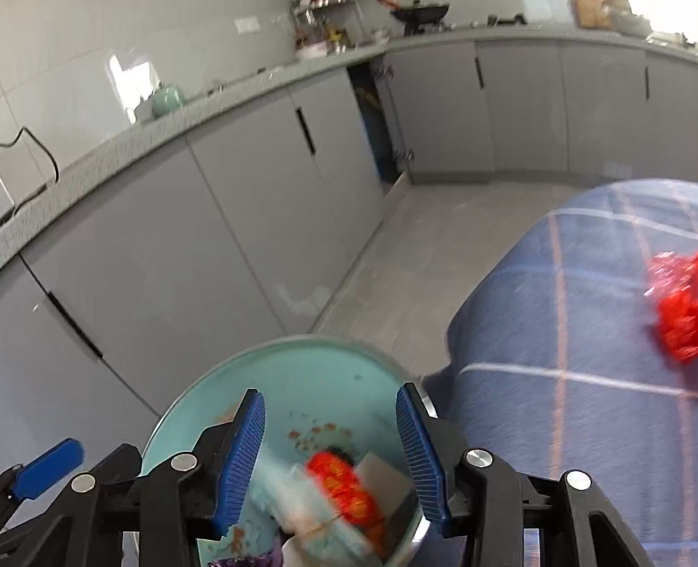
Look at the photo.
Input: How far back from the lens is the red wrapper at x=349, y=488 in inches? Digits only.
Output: 10.6
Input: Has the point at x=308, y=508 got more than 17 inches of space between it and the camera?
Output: no
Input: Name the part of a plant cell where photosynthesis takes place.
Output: the chloroplast
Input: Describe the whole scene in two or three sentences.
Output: A kitchen with glossy grey cabinets and a pale countertop curves around the left and back of the view, with a dark pan at the back. In front, two gripper fingers with blue ridged pads hang over a teal bin holding red, whitish and purple scraps. To the right, a blue checked cloth covers a surface with a crumpled red item on it.
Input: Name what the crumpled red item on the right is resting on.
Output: the blue checked cloth
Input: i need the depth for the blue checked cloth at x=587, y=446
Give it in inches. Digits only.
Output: 5.2
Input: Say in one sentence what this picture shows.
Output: A gripper is held over an open round bin with rubbish in it, in a kitchen with grey cabinets and a cloth-covered surface on the right.
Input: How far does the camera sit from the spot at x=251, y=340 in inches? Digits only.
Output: 33.0
